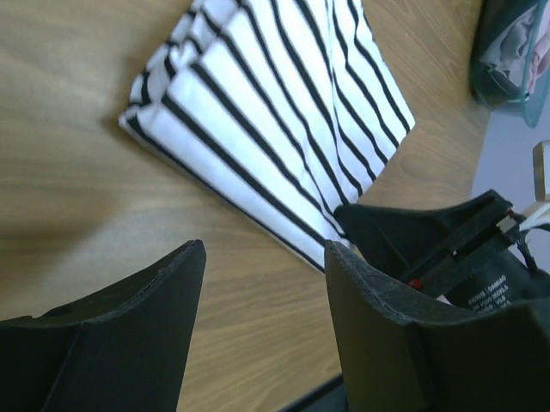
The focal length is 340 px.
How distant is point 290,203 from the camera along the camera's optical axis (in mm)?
237

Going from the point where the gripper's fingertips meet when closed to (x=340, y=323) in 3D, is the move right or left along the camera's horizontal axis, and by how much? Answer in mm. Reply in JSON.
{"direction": "right", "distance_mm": 27}

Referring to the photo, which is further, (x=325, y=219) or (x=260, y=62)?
(x=325, y=219)

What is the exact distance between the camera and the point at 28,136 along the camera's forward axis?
0.129 metres

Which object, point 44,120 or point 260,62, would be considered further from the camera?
point 260,62

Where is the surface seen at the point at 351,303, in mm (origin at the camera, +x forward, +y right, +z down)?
(97, 21, 27)

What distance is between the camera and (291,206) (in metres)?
0.238

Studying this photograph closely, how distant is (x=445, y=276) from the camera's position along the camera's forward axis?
0.747 ft

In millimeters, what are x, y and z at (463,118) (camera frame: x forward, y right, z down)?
(524, 293, -146)

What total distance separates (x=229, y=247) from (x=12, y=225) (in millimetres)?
116

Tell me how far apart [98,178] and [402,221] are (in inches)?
8.23

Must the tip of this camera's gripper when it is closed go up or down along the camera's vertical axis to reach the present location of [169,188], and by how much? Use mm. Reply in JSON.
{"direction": "up", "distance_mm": 28}

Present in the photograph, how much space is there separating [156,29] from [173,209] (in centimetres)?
8.8

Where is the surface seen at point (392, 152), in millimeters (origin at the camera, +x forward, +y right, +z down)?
(327, 112, -57)

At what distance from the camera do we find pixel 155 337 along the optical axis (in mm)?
89

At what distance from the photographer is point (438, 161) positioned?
0.484m

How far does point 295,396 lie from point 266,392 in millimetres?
51

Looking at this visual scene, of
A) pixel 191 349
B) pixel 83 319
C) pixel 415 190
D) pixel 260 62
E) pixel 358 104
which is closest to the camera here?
pixel 83 319

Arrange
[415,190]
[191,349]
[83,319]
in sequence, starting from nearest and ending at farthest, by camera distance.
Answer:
[83,319], [191,349], [415,190]

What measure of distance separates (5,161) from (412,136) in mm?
385

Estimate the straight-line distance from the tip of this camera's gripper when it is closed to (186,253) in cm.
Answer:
3.8

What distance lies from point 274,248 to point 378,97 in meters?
0.159

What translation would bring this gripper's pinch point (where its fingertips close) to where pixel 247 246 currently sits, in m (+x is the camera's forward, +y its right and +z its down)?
(0.083, -0.014, 0.009)

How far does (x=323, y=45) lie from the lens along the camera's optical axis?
0.220m

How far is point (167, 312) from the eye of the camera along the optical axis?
9.9 cm

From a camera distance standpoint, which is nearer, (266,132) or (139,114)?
(139,114)

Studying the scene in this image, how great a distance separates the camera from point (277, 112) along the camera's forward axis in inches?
8.09
